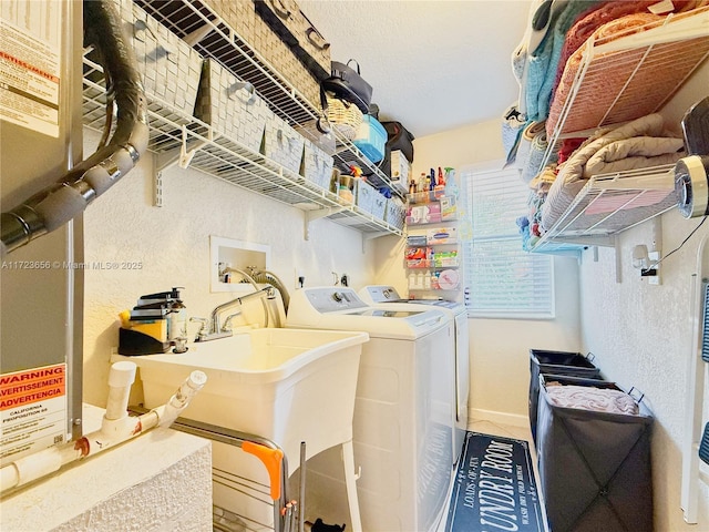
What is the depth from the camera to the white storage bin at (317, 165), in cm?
175.4
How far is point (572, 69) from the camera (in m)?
0.719
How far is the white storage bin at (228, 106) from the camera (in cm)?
118.8
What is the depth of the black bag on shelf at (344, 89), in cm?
180.2
